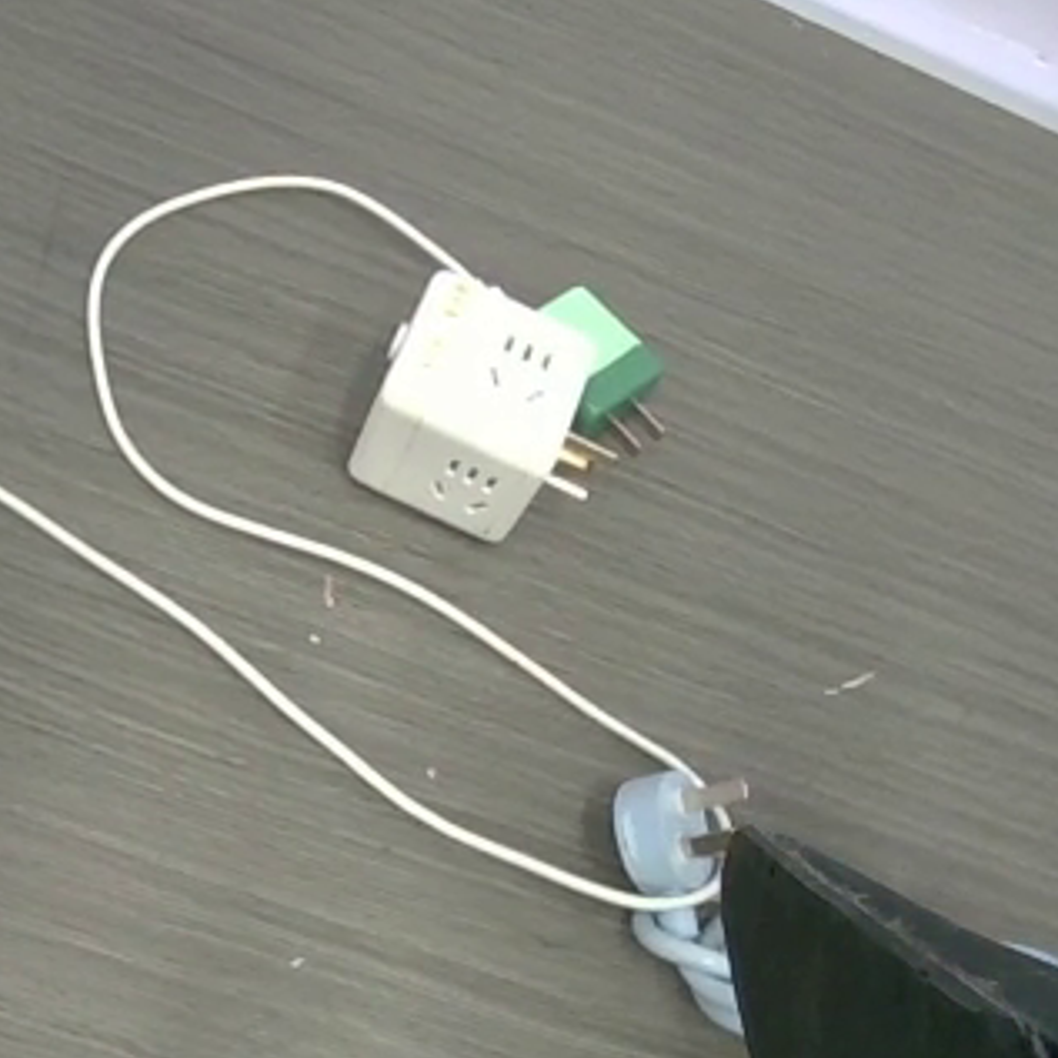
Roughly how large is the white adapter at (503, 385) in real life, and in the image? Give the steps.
True size ~ 7.0 cm
Edges: (442, 518), (538, 312)
Apparent size = sqrt((538 - 442)**2 + (518 - 312)**2) = 227 px
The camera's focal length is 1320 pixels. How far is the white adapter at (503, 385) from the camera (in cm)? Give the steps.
Distance = focal length * true size / apparent size = 1320 * 7.0 / 227 = 40.7 cm
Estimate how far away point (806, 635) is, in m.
0.459
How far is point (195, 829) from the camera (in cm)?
38.0
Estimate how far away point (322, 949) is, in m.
0.376
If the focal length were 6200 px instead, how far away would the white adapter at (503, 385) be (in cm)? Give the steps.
Distance = focal length * true size / apparent size = 6200 * 7.0 / 227 = 191.2 cm
